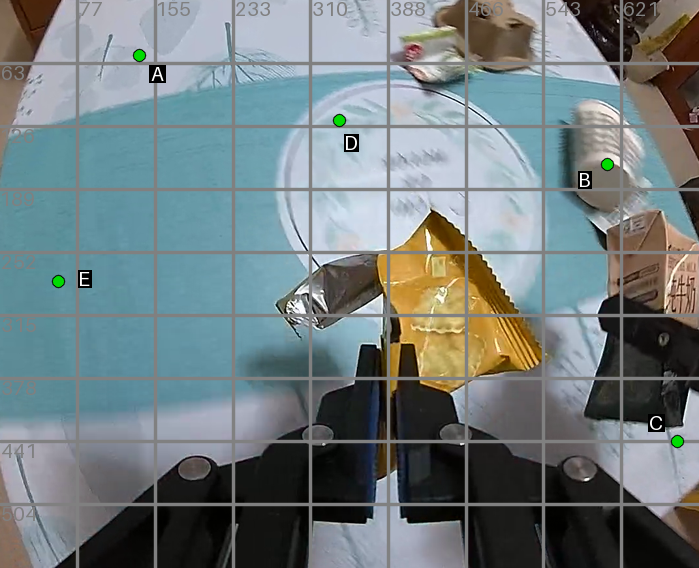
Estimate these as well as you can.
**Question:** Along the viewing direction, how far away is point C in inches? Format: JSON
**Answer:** {"value_in": 10.8}

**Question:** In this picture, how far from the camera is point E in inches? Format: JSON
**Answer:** {"value_in": 9.1}

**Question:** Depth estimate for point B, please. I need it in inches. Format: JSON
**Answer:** {"value_in": 10.8}

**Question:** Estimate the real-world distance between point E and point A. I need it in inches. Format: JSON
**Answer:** {"value_in": 8.4}

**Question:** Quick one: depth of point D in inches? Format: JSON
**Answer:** {"value_in": 11.8}

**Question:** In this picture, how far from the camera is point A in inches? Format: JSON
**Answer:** {"value_in": 11.4}

